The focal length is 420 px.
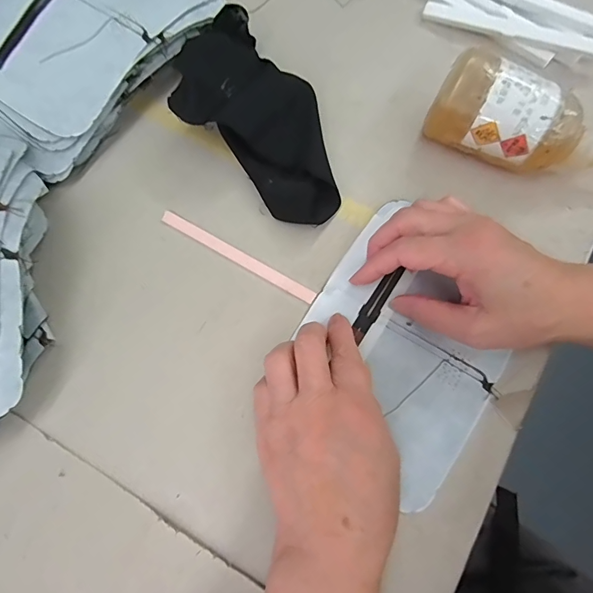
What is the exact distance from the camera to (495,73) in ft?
0.983

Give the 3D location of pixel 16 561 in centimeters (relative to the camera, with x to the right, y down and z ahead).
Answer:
(-17.8, 16.8, 25.3)

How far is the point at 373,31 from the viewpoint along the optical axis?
38.8cm

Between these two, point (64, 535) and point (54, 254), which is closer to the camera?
point (64, 535)

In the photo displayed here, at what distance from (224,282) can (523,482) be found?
577mm

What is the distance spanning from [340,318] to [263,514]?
139 millimetres

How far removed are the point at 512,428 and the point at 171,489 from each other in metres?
0.226

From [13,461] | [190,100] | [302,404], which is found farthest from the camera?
[190,100]

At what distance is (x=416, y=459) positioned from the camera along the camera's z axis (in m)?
0.277

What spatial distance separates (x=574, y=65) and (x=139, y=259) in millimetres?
401

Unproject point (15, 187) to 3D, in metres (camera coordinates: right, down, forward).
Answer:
(-0.197, -0.076, 0.281)

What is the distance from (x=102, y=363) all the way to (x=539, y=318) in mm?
288

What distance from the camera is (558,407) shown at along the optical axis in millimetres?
631

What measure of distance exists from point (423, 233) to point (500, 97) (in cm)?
11.2

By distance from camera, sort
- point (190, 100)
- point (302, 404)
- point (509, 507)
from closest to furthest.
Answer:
point (302, 404) < point (190, 100) < point (509, 507)

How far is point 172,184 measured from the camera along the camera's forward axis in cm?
33.6

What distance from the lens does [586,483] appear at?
0.607 m

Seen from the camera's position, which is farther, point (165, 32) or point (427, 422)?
point (165, 32)

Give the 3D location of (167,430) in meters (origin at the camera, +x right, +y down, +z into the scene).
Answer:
(-0.089, 0.093, 0.283)

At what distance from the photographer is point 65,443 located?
0.913 feet

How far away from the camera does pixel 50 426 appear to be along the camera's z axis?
0.281 m

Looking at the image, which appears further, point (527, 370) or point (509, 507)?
point (509, 507)

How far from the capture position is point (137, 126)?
1.157 feet
